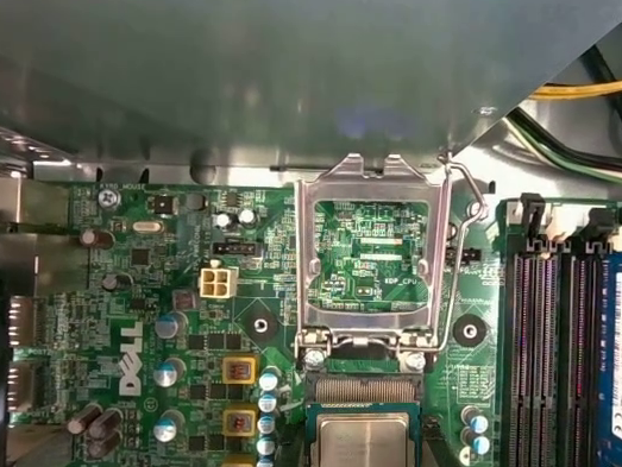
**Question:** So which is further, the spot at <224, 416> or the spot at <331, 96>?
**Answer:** spot at <224, 416>

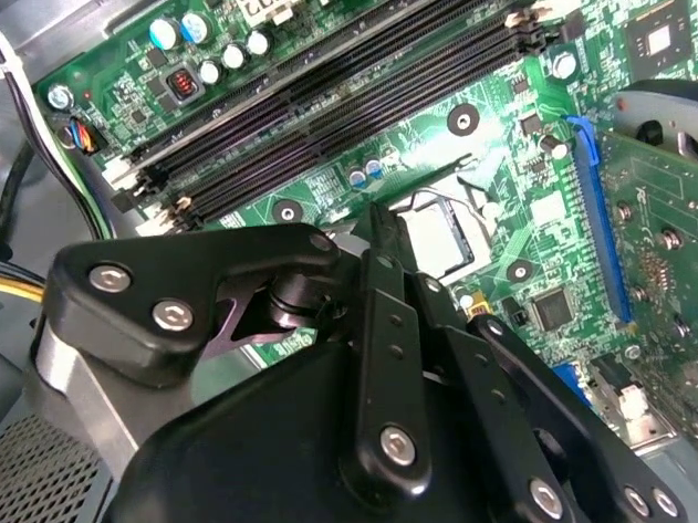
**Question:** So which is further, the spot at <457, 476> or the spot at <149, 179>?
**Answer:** spot at <149, 179>

